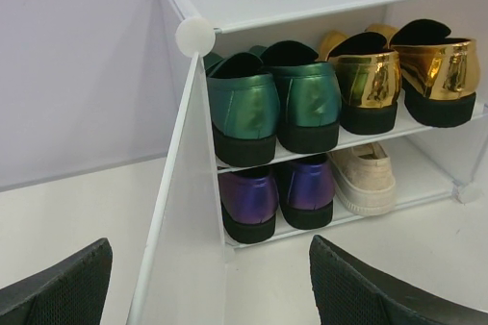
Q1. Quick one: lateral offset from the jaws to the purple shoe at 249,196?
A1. right 54 millimetres

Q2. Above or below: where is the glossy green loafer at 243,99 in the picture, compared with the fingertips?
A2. above

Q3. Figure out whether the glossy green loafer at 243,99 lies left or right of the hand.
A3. right

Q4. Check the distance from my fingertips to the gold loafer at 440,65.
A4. ~447 millimetres

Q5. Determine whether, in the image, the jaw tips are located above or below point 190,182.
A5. below

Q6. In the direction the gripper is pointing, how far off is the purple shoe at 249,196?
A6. ~243 millimetres

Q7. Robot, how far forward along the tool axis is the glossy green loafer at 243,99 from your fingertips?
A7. ~265 millimetres

